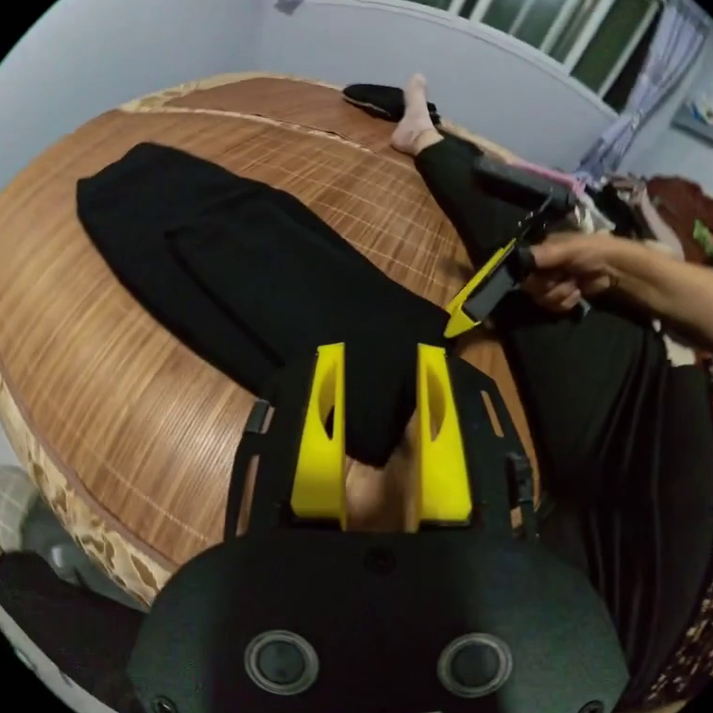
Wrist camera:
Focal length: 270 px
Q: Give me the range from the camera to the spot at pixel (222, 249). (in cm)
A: 31
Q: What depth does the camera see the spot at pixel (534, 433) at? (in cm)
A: 35
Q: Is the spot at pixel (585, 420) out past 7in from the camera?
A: Yep
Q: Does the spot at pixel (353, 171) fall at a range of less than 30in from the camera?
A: Yep
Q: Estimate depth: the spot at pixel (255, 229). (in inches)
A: 13
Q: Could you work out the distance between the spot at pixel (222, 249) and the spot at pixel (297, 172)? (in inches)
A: 14
